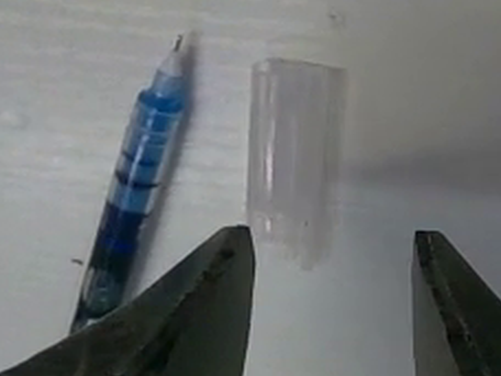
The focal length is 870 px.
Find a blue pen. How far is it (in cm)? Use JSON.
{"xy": [159, 108], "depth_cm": 16.8}
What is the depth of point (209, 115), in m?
0.173
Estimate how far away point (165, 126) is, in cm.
17.0
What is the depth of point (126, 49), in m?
0.170
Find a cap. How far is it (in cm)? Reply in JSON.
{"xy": [295, 97], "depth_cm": 16.9}
